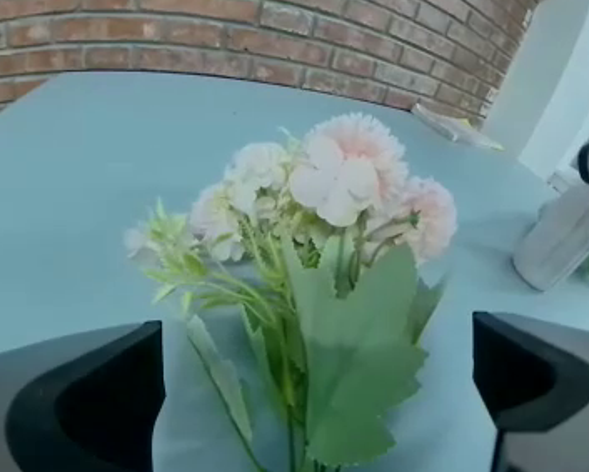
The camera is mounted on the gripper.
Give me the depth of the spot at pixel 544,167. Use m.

around 0.698 m

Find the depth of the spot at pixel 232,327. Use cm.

around 14.9 cm

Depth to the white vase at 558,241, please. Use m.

around 0.163 m

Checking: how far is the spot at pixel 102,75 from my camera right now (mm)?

around 371 mm

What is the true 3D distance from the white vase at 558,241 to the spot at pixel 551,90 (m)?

around 0.763 m

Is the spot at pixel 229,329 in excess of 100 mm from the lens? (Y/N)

Y

